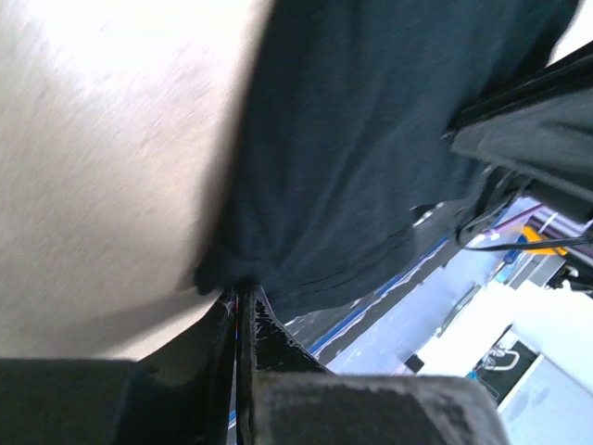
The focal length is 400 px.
I want to know how far the surface at (133, 103) is from the camera. Measure in centimetres. Leave out the unit.
7.8
I want to know how far the surface at (298, 304) is from the camera. Measure in centimetres. Leave out the unit.
19.4
I want to know how far the surface at (243, 43) is from the camera. Measure in centimetres. Leave out the unit.
8.9
I want to know how far the surface at (565, 396) is from the camera. Measure in centimetres. Leave out the unit.
280.6
I want to know how far the surface at (391, 108) is from the camera. Measure in centimetres. Leave out the unit.
14.6
I want to know how far the surface at (241, 108) is from the camera. Measure in centimetres. Leave out the unit.
10.0
camera to the surface at (45, 25) distance pls
Measure in centimetres. Leave out the unit.
6.0
